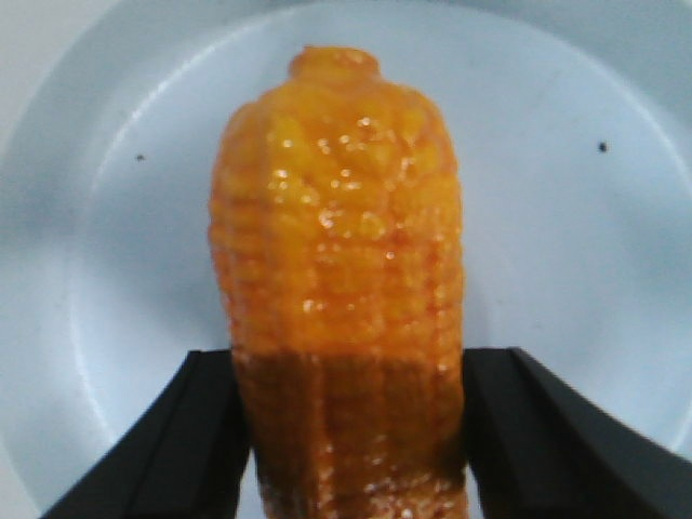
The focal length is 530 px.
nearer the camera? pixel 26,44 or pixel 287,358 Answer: Pixel 287,358
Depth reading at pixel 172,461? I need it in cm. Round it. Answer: 8 centimetres
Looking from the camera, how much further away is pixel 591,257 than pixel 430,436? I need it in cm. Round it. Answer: 3 centimetres
